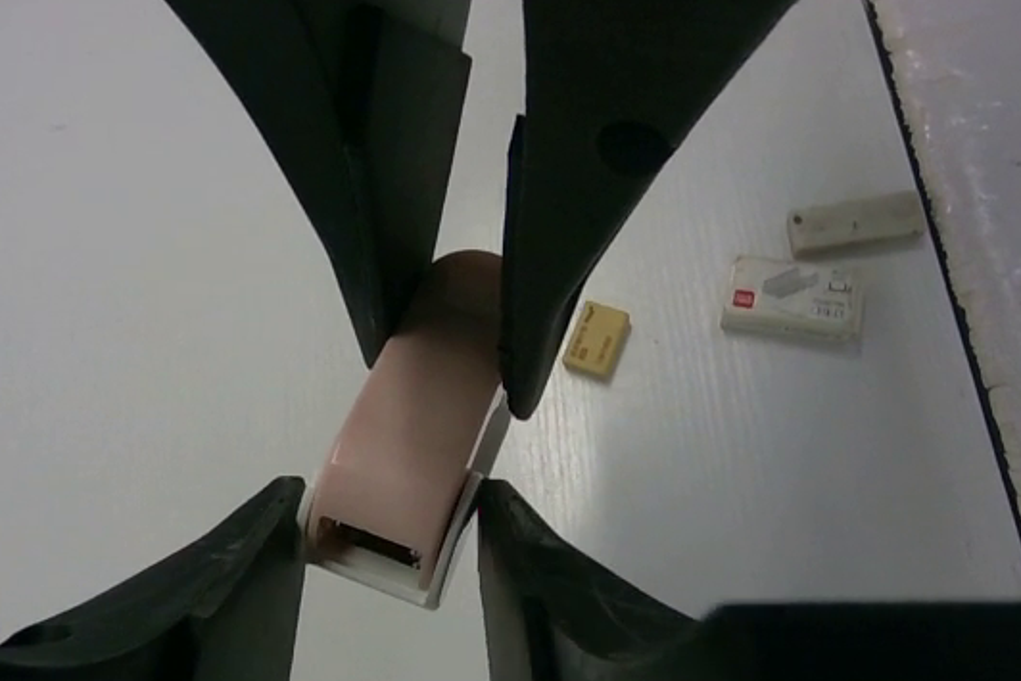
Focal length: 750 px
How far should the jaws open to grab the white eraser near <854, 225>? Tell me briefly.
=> About 2.3 centimeters.
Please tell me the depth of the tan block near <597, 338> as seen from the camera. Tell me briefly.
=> That's 35.1 centimeters.
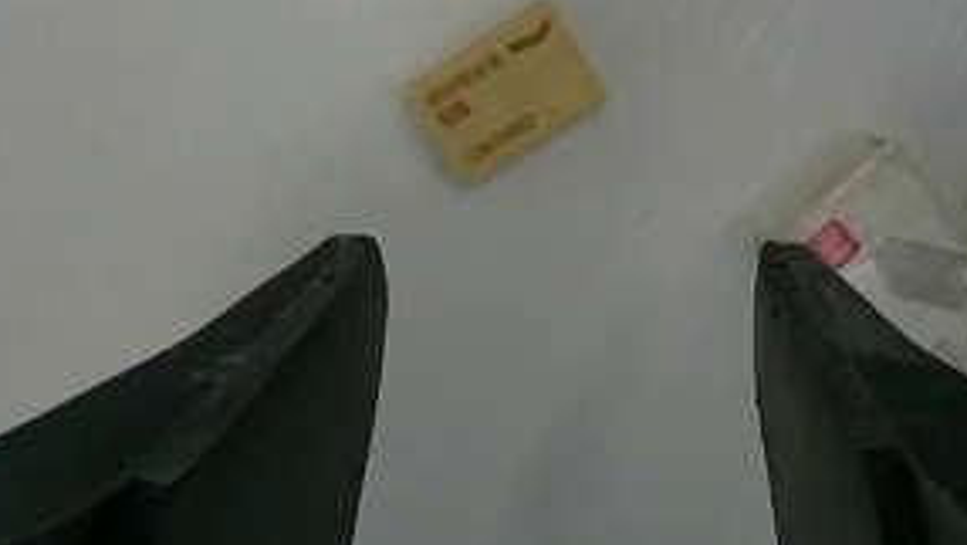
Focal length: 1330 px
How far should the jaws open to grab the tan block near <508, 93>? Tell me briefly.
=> About 2.3 centimeters.
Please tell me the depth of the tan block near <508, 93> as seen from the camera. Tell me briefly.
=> That's 24.1 centimeters.
